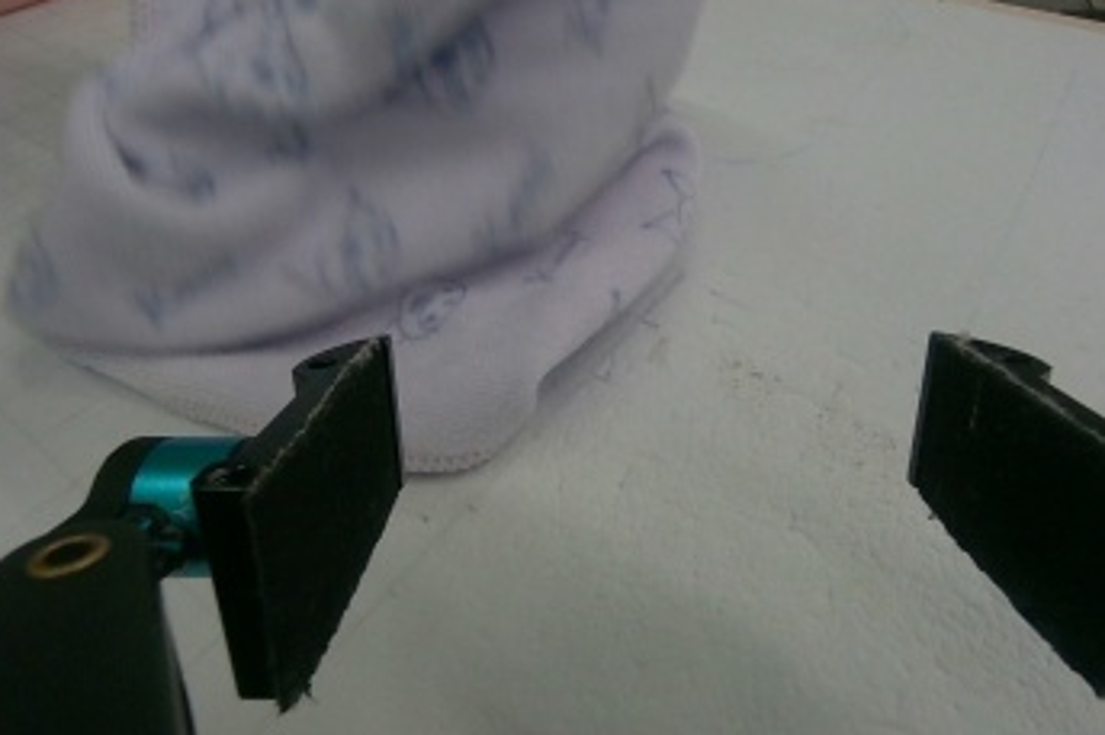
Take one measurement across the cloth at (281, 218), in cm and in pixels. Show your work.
Physical size ~ 17.4 cm
Edges: (43, 218), (689, 218)
Apparent size = 689 - 43 = 646 px
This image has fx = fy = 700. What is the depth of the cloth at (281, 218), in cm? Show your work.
Distance = focal length * physical size / apparent size = 700 * 17.4 / 646 = 18.9 cm
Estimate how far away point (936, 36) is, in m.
0.32
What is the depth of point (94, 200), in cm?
16.7
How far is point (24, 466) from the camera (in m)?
0.16
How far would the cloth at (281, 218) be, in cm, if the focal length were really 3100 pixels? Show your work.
Distance = focal length * physical size / apparent size = 3100 * 17.4 / 646 = 83.5 cm
